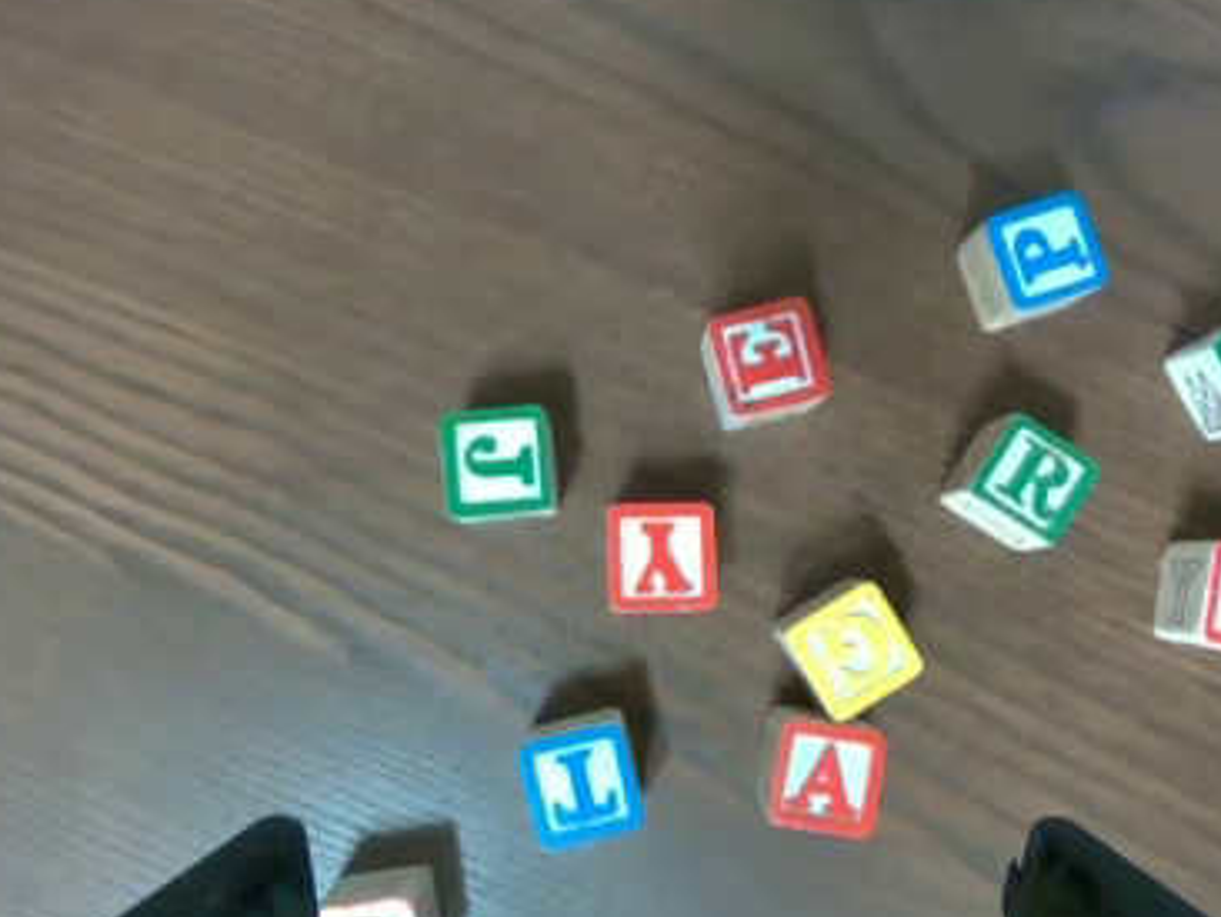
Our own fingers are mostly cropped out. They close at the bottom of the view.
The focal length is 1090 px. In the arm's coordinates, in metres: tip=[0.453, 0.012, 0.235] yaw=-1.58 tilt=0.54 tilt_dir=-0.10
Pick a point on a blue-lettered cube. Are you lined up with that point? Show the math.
Blue-lettered cube: pixel (575, 751)
Spot straight below the gripper: (608, 670)
Offset right in the image ≈ -0.009 m
Offset up in the image ≈ -0.020 m
Image right, in the arm's axes = (cos(yaw), sin(yaw)) = (cos(-1.58), sin(-1.58)) = (-0.009, -1.000)
Image up, in the arm's axes = (-sin(yaw), cos(yaw)) = (1.000, -0.009)
Move = offset right * image right + offset up * image up = -0.009 * (-0.009, -1.000) + (-0.020) * (1.000, -0.009) = (-0.020, 0.009) m
Goal = tip + move = (0.453, 0.012) + (-0.020, 0.009) = (0.433, 0.021) m
Length of the move = sqrt((-0.020)^2 + 0.009^2) = 0.022 m
Lined up (within 0.02 m)? 0.022 >= 0.02, so no
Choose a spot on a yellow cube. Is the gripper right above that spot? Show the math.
Yellow cube: pixel (842, 635)
Spot straight below the gripper: (608, 670)
Offset right in the image ≈ 0.066 m
Offset up in the image ≈ 0.013 m
Image right, in the arm's axes = (cos(yaw), sin(yaw)) = (cos(-1.58), sin(-1.58)) = (-0.009, -1.000)
Image up, in the arm's axes = (-sin(yaw), cos(yaw)) = (1.000, -0.009)
Move = offset right * image right + offset up * image up = 0.066 * (-0.009, -1.000) + 0.013 * (1.000, -0.009) = (0.012, -0.066) m
Goal = tip + move = (0.453, 0.012) + (0.012, -0.066) = (0.465, -0.054) m
Length of the move = sqrt(0.012^2 + (-0.066)^2) = 0.067 m
Lined up (within 0.02 m)? 0.067 >= 0.02, so no
